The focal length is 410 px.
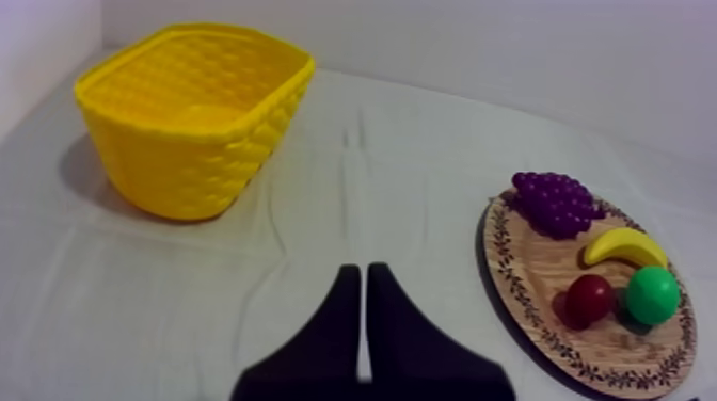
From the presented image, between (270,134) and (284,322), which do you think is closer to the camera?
(284,322)

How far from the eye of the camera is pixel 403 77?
2.230ft

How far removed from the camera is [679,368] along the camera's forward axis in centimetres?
32.3

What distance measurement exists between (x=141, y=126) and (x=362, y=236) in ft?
0.750

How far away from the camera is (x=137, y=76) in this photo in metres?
0.384

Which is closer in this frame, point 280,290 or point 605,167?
point 280,290

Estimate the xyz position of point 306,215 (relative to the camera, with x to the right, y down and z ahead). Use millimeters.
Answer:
(-50, 12, 407)

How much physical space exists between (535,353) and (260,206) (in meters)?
0.300

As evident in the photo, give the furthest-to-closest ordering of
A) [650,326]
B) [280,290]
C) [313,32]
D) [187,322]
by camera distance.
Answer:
[313,32], [650,326], [280,290], [187,322]

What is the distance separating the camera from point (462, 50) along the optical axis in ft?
2.137

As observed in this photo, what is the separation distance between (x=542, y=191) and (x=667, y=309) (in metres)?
0.204

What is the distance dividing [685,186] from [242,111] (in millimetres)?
885

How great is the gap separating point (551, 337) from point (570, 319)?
48 millimetres

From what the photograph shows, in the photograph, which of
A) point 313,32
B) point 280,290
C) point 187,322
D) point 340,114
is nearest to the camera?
point 187,322

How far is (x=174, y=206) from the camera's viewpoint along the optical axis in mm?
340

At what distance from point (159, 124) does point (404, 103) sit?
368 mm

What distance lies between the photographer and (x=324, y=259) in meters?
0.371

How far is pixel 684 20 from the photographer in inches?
22.83

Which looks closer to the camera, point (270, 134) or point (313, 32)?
point (270, 134)

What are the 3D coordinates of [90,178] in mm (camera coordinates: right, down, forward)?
(-288, -27, 376)

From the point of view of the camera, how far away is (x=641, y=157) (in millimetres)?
726

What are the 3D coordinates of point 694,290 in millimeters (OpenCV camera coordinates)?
(483, 125, 436)

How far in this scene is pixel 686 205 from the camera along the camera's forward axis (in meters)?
0.625
